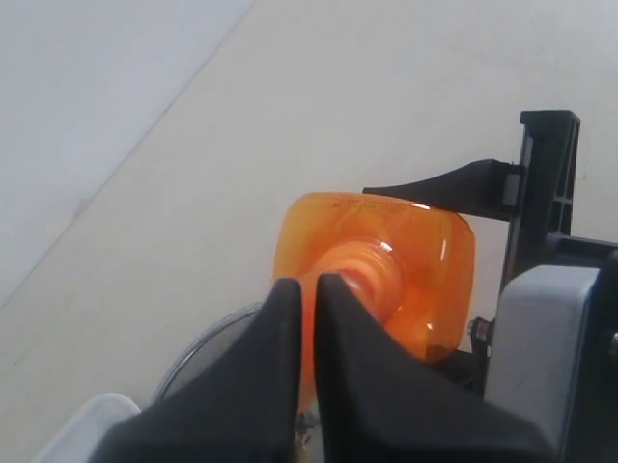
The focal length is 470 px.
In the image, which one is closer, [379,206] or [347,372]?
[347,372]

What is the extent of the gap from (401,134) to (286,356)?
39.1 cm

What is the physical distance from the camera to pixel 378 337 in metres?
0.086

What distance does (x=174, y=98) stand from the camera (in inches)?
20.23

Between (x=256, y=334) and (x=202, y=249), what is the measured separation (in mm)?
364

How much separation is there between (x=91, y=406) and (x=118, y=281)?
10.8 cm

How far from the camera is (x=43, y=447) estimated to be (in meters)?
0.395

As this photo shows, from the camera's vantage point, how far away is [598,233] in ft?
1.250

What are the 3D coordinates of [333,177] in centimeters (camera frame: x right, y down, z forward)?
(2.5, -3.1, 44.4)

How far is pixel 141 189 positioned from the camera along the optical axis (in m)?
0.478

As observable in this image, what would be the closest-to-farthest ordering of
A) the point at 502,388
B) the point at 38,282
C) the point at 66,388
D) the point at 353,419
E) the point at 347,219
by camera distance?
the point at 353,419, the point at 502,388, the point at 347,219, the point at 66,388, the point at 38,282

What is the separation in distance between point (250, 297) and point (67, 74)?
0.237 meters

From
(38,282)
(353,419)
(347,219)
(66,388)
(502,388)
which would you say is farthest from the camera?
(38,282)

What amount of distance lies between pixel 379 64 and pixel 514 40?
0.130 m

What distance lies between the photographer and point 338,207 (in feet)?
0.646

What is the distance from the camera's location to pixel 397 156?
440mm

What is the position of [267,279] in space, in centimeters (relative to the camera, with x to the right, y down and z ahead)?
(-3.5, 6.1, 42.0)

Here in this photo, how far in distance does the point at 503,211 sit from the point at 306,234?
0.275 ft

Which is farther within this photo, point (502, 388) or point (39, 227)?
point (39, 227)

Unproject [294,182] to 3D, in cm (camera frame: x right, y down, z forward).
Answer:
(-1.1, -2.6, 44.9)

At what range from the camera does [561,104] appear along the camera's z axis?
43.1cm

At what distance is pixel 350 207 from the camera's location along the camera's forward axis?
0.643 ft

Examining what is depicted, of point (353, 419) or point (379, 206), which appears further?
point (379, 206)
